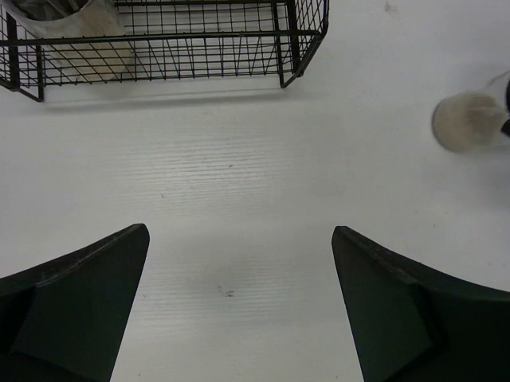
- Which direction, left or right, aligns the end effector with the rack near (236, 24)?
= left
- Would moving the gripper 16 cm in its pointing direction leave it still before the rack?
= Yep.
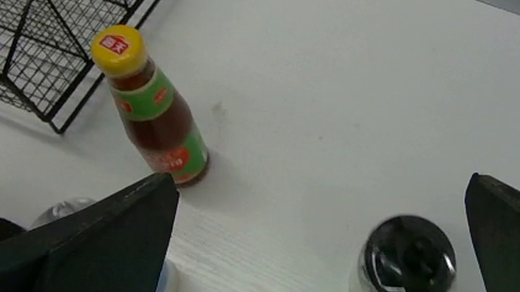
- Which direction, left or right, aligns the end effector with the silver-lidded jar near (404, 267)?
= right
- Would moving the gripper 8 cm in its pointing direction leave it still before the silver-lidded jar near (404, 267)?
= Nope.
